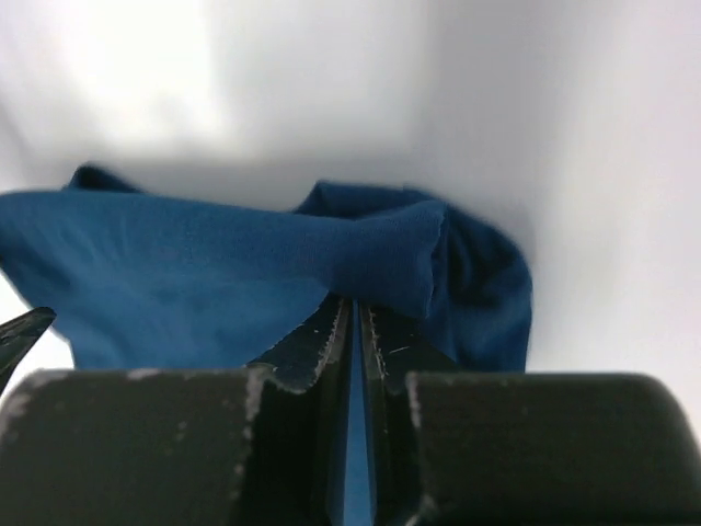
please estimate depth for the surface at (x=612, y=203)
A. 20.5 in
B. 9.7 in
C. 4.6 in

C.

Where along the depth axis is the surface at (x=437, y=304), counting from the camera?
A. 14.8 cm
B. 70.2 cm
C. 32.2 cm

A.

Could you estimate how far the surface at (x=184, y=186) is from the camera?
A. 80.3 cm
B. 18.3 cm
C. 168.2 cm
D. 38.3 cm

B.

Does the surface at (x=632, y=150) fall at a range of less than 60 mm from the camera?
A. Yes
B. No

B.

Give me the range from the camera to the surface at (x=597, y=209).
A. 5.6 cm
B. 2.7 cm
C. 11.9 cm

C.

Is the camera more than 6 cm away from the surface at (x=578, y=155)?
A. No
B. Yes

B.

